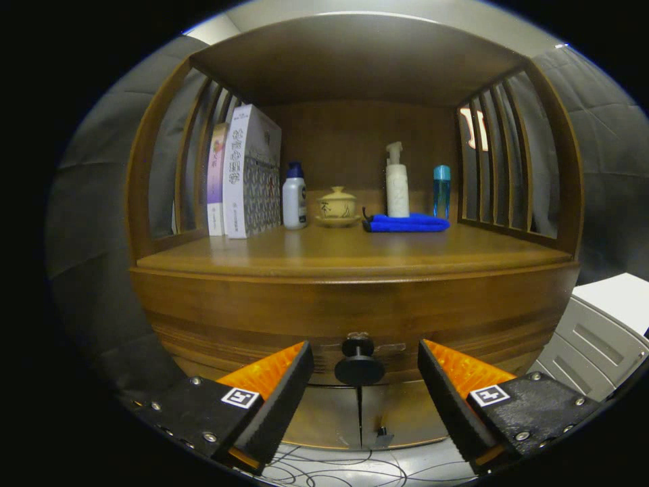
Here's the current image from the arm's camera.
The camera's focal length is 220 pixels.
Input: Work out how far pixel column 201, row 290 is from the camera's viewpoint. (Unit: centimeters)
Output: 18.2
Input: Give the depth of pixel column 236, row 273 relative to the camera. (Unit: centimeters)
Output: 18.1
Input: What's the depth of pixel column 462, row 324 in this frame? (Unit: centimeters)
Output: 15.9
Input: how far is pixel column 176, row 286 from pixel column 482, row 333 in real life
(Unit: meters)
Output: 0.310
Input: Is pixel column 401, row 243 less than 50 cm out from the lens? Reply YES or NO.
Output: YES
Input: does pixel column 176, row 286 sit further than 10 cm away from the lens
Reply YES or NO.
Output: YES
